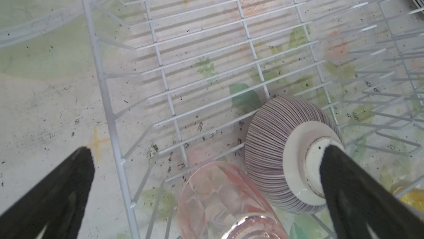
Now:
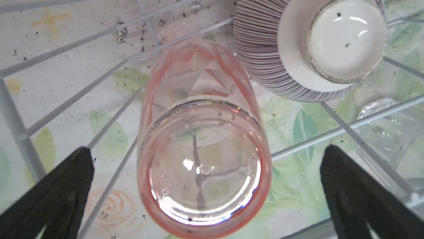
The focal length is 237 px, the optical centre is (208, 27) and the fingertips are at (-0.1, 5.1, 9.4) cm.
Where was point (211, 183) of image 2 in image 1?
out of view
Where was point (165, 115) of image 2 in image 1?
[231, 232]
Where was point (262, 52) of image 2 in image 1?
[271, 174]
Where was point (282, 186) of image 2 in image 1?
out of view
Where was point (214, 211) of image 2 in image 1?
out of view
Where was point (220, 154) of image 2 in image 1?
out of view
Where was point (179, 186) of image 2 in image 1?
out of view
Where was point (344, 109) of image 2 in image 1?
[327, 220]
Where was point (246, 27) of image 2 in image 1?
[257, 153]
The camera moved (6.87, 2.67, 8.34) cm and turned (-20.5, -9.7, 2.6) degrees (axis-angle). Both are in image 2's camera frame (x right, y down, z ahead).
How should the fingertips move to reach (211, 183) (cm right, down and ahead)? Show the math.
Same point in image 1: out of view, so can't triangulate
Estimated depth ≈ 11.0 cm
Right of the camera ≈ 0.1 cm
Down from the camera ≈ 6.8 cm
From the fingertips = (right, down, depth) - fingertips = (0.1, 6.8, 11.0) - (-0.1, 5.1, 9.4) = (0.2, 1.7, 1.6) cm
Would closing now pinch that exact spot? no
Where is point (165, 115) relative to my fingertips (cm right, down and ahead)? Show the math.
Same point in image 1: (231, 232)
Lens distortion: small
Without the rotation = (231, 232) rotated by (20.5, 9.7, -2.6) degrees = (270, 117)
Shift in x = 270 - 165 = 105 px
Pixels from centre = 270 - 208 = 62 px
Depth = (focal length · move right - pixels from centre · move ahead) / shift = (237 · 6.87 - 62 · 8.34) / 105 = (1628.19 - 517.08) / 105 = 1111.11 / 105 = 10.6 cm
Right of the camera ≈ -1.9 cm
Down from the camera ≈ 3.7 cm
From the fingertips = (right, down, depth) - fingertips = (-1.9, 3.7, 10.6) - (-0.1, 5.1, 9.4) = (-1.8, -1.4, 1.2) cm
Would closing now pinch that exact spot? no
